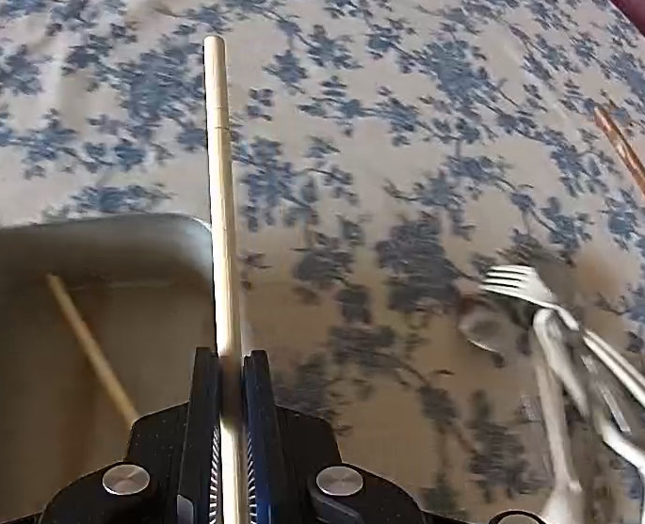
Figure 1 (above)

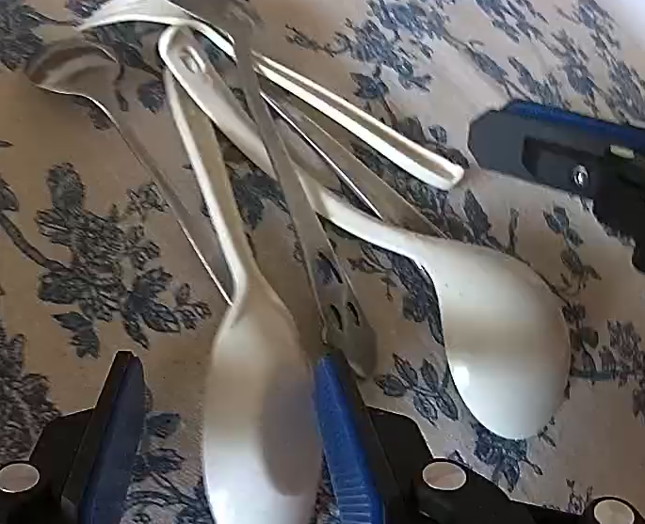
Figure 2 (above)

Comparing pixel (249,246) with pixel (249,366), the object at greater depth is pixel (249,246).
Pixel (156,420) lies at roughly 12.8 centimeters from the camera.
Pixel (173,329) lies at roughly 14.1 centimeters from the camera.
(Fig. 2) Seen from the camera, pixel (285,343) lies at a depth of 13.5 centimeters.
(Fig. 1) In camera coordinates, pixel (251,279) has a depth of 29.5 centimeters.
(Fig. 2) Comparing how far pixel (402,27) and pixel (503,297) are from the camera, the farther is pixel (402,27).
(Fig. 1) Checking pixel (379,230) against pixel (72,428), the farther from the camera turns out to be pixel (379,230).
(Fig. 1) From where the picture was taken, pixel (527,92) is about 44.1 centimeters away.
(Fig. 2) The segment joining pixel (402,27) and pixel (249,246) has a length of 15.0 centimeters.
